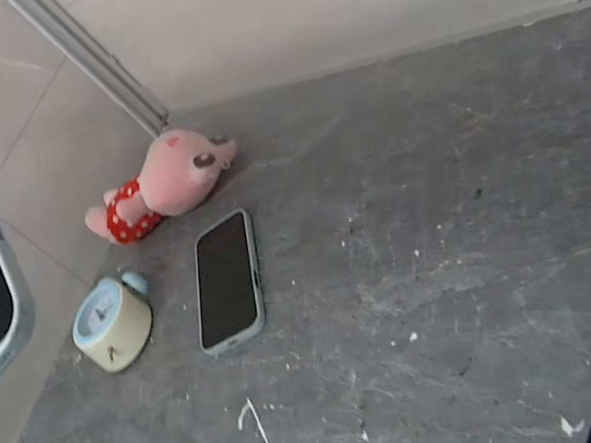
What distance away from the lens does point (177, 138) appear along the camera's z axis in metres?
0.739

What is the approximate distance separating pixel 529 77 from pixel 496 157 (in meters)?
0.079

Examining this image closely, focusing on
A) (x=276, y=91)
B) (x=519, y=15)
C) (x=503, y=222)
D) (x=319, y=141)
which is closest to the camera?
(x=503, y=222)

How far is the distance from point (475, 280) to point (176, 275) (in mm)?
342

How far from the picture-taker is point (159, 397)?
64.7cm

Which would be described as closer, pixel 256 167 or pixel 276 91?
pixel 256 167

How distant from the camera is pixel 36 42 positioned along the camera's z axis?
86.3cm

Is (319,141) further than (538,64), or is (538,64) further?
(319,141)

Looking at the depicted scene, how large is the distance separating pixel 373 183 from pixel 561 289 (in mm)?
190

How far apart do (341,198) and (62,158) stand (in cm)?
47.0

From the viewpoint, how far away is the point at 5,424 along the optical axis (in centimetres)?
82.0

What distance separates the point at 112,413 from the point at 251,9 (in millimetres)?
473

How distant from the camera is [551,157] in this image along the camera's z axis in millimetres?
541

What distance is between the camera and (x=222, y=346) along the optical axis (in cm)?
62.2

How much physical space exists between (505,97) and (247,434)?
34.9 centimetres

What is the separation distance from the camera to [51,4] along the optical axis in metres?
0.854

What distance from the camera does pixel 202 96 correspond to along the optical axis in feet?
3.113

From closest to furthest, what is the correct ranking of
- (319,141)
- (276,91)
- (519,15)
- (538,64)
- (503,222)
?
(503,222), (538,64), (519,15), (319,141), (276,91)

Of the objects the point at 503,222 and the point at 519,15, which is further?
the point at 519,15

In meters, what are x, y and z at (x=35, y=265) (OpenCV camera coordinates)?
(-0.380, 0.067, 0.858)

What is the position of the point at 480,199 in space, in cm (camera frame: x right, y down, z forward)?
(13.6, -2.1, 55.7)

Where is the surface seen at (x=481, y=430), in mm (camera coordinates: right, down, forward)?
(108, 121, 466)

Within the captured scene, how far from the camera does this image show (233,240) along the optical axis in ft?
2.266
